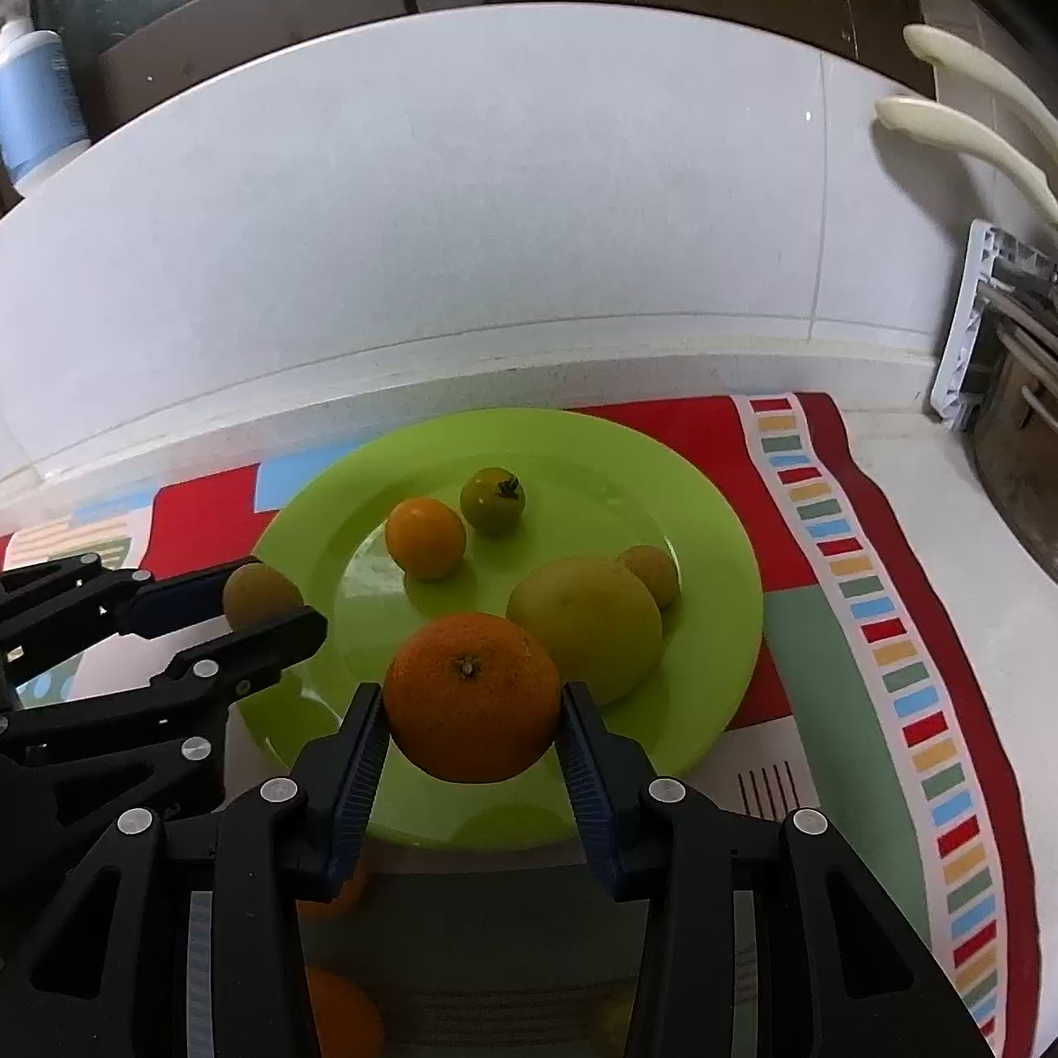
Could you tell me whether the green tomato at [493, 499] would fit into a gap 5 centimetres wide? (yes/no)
yes

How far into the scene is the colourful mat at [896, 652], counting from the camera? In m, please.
~0.153 metres

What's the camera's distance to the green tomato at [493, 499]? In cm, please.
~21.2 centimetres

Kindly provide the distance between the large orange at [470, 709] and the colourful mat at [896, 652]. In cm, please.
~18.9 centimetres

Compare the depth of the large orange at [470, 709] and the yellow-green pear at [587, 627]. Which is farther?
the yellow-green pear

